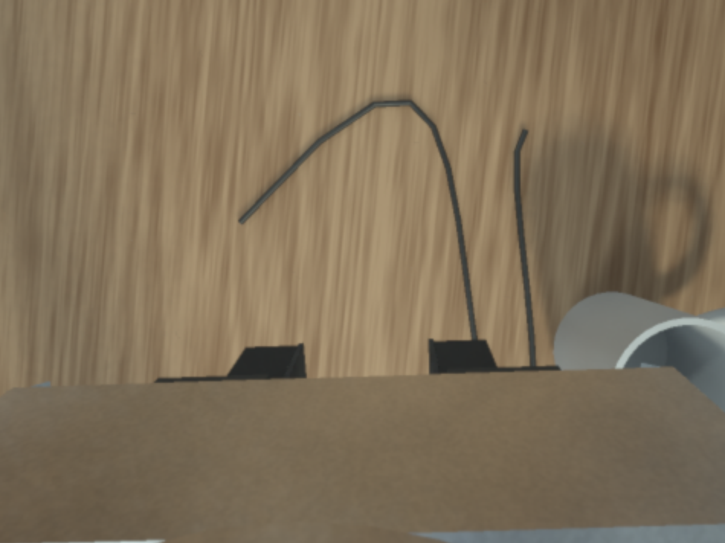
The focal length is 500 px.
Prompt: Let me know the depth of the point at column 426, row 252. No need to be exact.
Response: 29 cm.

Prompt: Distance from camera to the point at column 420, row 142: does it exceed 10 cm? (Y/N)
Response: Y.

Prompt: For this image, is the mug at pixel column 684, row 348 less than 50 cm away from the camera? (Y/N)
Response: Y.

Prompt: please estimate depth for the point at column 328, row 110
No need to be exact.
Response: 29 cm.

